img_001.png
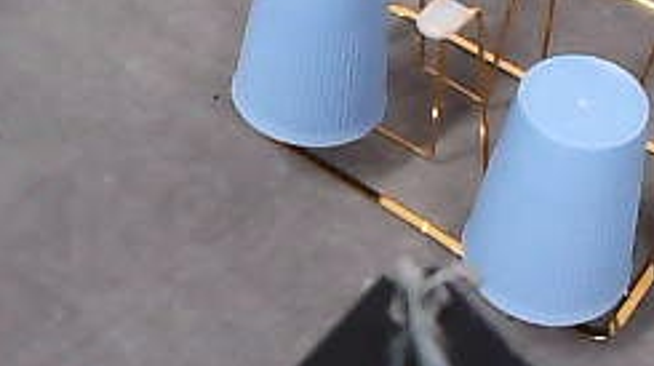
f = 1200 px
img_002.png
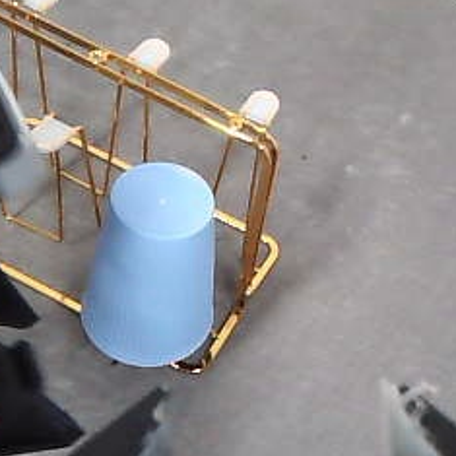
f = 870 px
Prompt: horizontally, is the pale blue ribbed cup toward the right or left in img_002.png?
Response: left

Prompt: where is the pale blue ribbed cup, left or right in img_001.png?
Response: right

